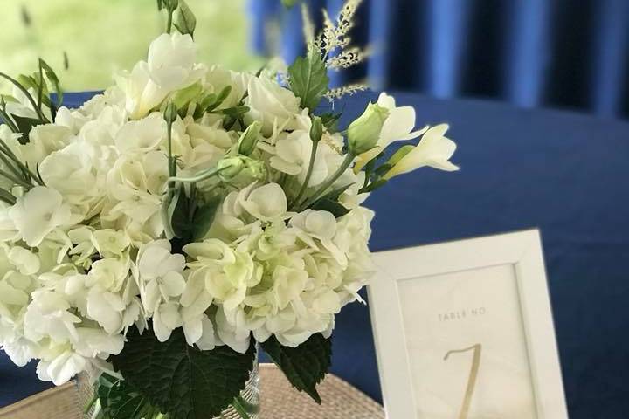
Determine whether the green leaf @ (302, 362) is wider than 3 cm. Yes
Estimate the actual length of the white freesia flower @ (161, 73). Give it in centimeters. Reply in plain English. I make the white freesia flower @ (161, 73) about 6.9 cm.
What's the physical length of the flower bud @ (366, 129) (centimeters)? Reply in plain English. 3.9 cm end to end.
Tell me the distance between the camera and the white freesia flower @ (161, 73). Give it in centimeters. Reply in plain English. 88.6 cm.
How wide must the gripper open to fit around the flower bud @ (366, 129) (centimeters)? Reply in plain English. Just about 2.1 cm.
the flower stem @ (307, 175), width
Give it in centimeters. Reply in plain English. Roughly 0.4 cm.
